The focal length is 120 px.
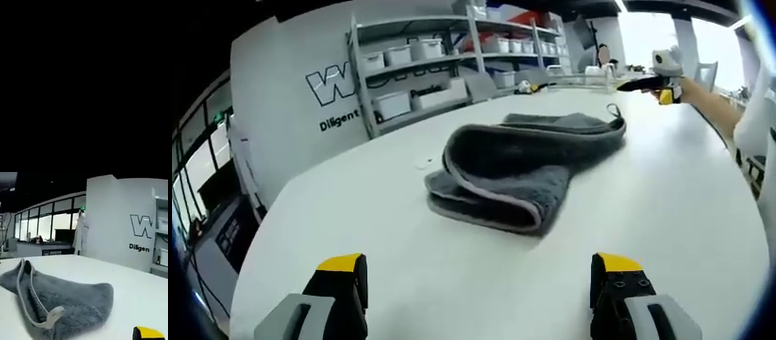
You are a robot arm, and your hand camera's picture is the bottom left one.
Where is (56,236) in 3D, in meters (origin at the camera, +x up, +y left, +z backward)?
(0.668, 0.938, -4.156)

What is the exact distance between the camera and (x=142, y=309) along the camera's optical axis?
322 millimetres

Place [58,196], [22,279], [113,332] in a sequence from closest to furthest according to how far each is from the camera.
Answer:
[113,332] < [22,279] < [58,196]

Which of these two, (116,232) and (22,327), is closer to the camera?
(22,327)

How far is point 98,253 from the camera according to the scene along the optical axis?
112.82 inches

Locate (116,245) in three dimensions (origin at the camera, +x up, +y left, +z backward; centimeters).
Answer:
(23.6, -73.6, -266.9)

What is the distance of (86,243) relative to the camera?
117.76 inches

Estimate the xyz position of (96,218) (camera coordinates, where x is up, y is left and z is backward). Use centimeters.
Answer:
(87.6, -31.6, -282.1)

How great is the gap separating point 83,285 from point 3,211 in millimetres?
6573

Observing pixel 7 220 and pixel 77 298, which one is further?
pixel 7 220

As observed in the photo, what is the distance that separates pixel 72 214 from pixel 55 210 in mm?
885

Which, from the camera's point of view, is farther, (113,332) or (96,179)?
(96,179)

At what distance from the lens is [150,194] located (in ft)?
7.096

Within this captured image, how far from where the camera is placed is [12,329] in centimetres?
17.1

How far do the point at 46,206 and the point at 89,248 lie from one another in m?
3.037

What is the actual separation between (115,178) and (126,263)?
205.3cm

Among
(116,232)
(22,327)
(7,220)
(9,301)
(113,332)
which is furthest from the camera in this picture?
(7,220)

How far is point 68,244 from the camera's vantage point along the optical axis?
2854 millimetres

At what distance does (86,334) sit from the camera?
0.665 feet

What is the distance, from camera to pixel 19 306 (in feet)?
0.840

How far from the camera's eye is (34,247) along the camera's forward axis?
241.9cm

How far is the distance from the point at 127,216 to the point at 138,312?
2563 millimetres

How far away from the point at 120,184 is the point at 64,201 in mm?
2256
